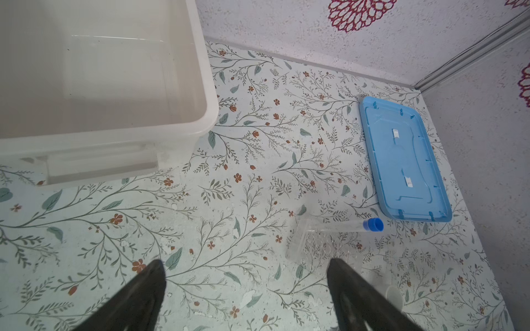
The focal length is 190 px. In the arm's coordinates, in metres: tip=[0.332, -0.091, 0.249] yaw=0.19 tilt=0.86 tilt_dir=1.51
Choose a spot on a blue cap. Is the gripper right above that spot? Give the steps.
Blue cap: at (372, 224)
Spot straight below the gripper: (206, 248)
Error right in the picture ≈ 0.188 m
Error up in the picture ≈ 0.028 m
Picture right, in the arm's axes = (cos(yaw), sin(yaw)) = (cos(0.19), sin(0.19)) = (0.982, 0.189)
Picture up, in the arm's axes = (-sin(yaw), cos(yaw)) = (-0.189, 0.982)
Move = error right · picture right + error up · picture up = 0.188 · (0.982, 0.189) + 0.028 · (-0.189, 0.982) = (0.179, 0.063) m
Target = tip + move = (0.332, -0.091) + (0.179, 0.063) = (0.511, -0.028) m
Distance to move = √(0.179² + 0.063²) = 0.190 m
Lined up (within 0.02 m)? 0.190 ≥ 0.02, so no
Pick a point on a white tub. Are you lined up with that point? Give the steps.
White tub: at (109, 106)
Spot straight below the gripper: (206, 248)
Error right in the picture ≈ -0.192 m
Error up in the picture ≈ 0.227 m
Picture right, in the arm's axes = (cos(yaw), sin(yaw)) = (cos(0.19), sin(0.19)) = (0.982, 0.189)
Picture up, in the arm's axes = (-sin(yaw), cos(yaw)) = (-0.189, 0.982)
Move = error right · picture right + error up · picture up = -0.192 · (0.982, 0.189) + 0.227 · (-0.189, 0.982) = (-0.231, 0.187) m
Target = tip + move = (0.332, -0.091) + (-0.231, 0.187) = (0.101, 0.096) m
Distance to move = √((-0.231)² + 0.187²) = 0.297 m
Lined up (within 0.02 m)? 0.297 ≥ 0.02, so no
